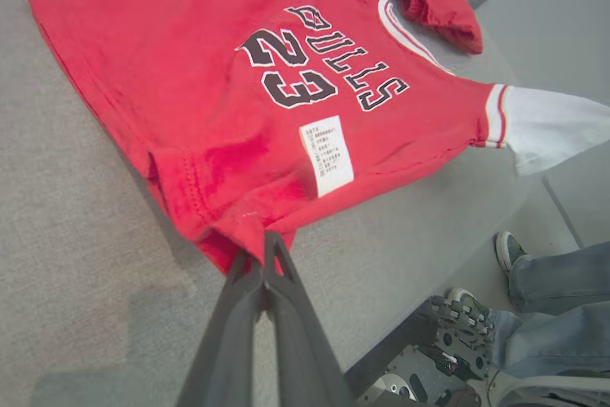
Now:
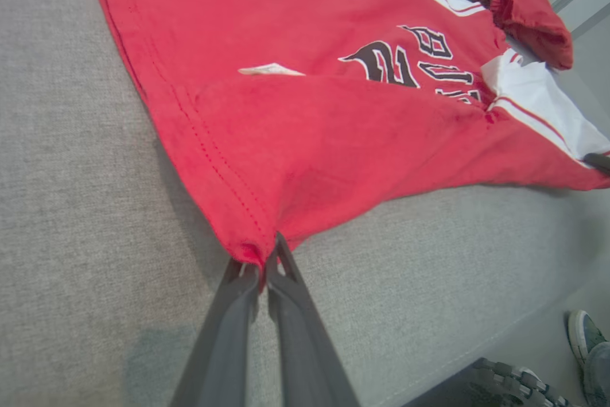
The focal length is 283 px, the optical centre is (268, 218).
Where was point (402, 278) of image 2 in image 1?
[344, 300]
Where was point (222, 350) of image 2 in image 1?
on the gripper
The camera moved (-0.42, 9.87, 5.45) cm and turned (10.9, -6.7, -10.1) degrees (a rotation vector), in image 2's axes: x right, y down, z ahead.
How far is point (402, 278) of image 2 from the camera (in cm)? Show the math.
In image 1: (344, 300)
Lens distortion: small
Corrected for the turn = (344, 300) rotated by (-10.9, 6.7, 10.1) degrees = (366, 384)
Disparity in y = 384 − 278 = 106 px
Pixels from centre = 384 − 218 = 166 px
Depth = (focal length × move down − pixels from centre × move ahead) ÷ disparity = (283 × 9.87 − 166 × 5.45) ÷ 106 = (2793.21 − 904.7) ÷ 106 = 1888.51 ÷ 106 = 17.8 cm
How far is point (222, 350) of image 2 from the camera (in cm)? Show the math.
In image 1: it moves with the camera, so can't triangulate
Depth by eye ≈ 6.1 cm
